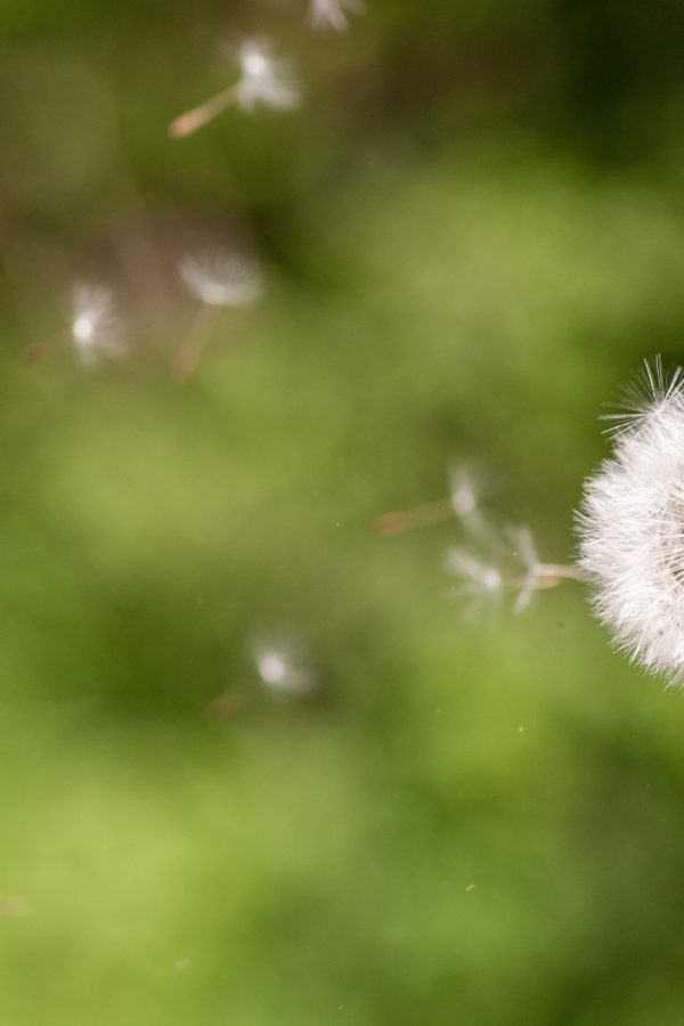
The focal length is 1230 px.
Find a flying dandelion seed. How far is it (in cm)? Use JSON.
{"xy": [247, 89], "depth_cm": 11.5}
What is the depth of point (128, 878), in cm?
10.9
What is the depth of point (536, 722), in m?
0.111
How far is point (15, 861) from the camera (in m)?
0.109
